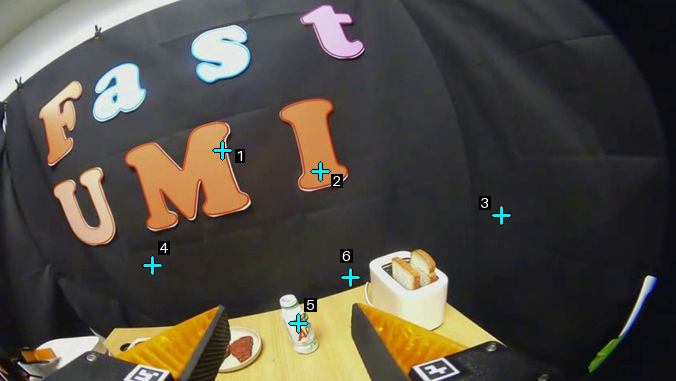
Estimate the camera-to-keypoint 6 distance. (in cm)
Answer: 90.5
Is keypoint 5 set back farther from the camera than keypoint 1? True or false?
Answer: False.
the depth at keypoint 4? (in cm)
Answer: 71.1
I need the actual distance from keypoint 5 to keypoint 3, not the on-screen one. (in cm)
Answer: 80.0
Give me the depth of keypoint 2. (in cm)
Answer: 83.4
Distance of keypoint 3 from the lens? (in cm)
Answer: 82.4
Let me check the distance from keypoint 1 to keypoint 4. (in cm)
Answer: 53.8
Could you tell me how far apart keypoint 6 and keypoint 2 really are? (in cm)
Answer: 44.5
